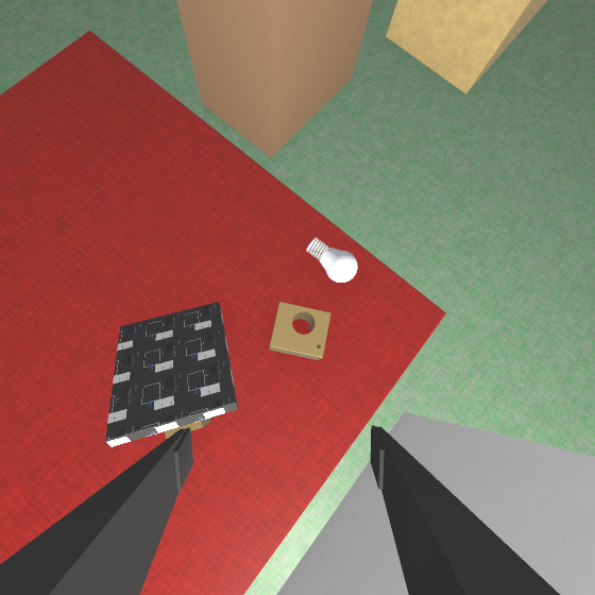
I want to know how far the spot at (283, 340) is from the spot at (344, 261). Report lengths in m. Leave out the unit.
0.138
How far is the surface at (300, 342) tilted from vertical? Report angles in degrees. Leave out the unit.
90
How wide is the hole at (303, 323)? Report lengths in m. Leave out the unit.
0.029
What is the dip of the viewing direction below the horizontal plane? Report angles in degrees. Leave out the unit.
76
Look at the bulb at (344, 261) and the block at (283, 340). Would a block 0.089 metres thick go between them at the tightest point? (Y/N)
N
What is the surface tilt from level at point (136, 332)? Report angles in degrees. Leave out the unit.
34
